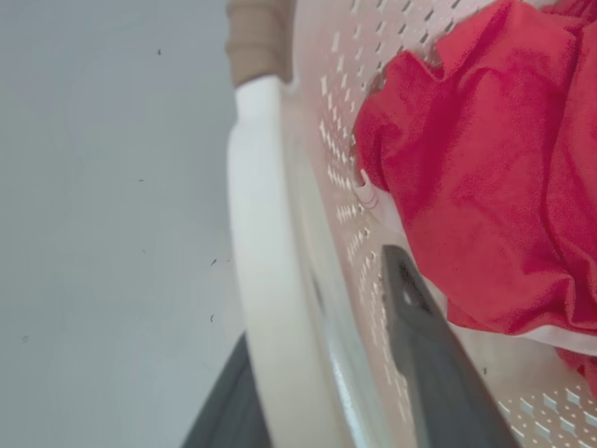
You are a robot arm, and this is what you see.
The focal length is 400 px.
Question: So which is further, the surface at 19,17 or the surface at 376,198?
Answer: The surface at 19,17.

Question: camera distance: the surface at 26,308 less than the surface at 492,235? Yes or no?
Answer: No.

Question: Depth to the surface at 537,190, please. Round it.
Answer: 0.15 meters.

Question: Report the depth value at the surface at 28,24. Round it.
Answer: 0.22 meters.

